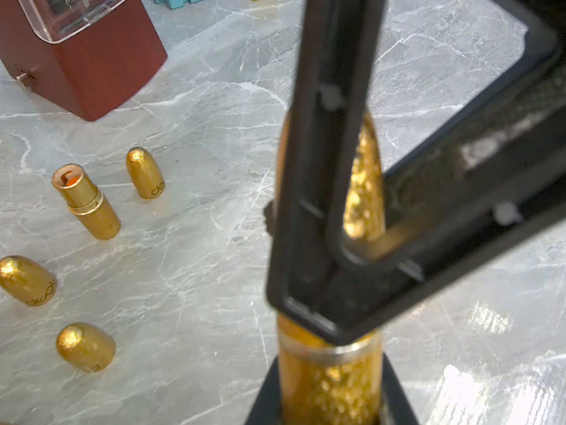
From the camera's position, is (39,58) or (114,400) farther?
(39,58)

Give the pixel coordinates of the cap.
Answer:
[361, 175]

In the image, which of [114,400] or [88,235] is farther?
[88,235]

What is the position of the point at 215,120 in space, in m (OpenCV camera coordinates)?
(-0.056, -0.074, 0.325)

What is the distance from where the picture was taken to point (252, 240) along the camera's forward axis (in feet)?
0.904

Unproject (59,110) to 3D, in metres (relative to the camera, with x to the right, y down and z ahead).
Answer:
(-0.181, -0.081, 0.332)

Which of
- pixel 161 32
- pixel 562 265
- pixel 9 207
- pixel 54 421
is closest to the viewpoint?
pixel 54 421

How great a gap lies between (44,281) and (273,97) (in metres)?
0.204

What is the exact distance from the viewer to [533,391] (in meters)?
0.228

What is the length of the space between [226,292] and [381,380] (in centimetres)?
19.5

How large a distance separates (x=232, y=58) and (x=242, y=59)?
0.010 metres

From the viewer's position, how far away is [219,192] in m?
0.294

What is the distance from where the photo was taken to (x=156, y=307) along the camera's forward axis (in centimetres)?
25.7

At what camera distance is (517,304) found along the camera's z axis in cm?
25.0

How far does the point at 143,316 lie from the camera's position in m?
0.255

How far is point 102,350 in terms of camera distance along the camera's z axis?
9.14 inches

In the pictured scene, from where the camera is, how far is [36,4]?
10.19 inches

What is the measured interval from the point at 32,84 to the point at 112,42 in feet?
0.269
